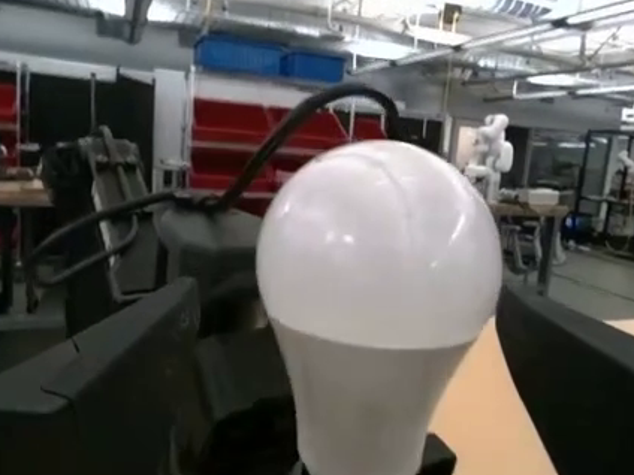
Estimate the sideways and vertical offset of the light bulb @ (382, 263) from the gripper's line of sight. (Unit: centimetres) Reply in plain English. To face the light bulb head-on, the hand should translate 0.5 cm to the right and 1.1 cm up.
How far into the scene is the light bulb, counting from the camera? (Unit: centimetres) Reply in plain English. The distance between the camera and the light bulb comes out to 10.1 cm.
